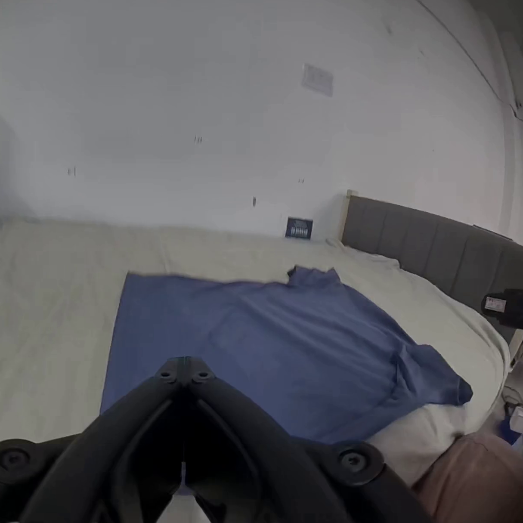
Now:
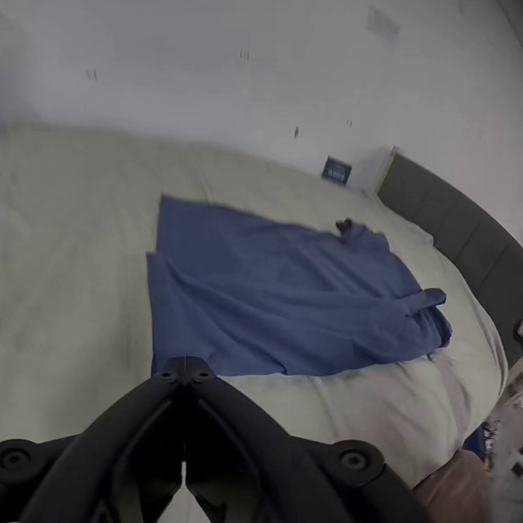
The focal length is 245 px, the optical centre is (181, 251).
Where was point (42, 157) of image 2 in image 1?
[34, 247]
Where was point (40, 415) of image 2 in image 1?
[29, 416]
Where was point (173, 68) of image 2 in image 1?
[139, 163]
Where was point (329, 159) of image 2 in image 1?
[290, 219]
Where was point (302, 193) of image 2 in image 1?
[259, 254]
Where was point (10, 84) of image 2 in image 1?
[3, 180]
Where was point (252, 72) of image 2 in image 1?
[206, 156]
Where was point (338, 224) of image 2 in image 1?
[289, 272]
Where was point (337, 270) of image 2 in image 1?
[282, 310]
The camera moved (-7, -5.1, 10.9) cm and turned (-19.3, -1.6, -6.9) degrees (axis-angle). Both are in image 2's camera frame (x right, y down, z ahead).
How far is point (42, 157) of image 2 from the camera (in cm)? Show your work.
Match in image 1: (34, 247)
Lens distortion: too large to triangulate
Depth by eye ≈ 57.6 cm
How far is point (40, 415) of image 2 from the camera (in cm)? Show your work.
Match in image 1: (29, 416)
Lens distortion: too large to triangulate
Depth by eye ≈ 16.2 cm
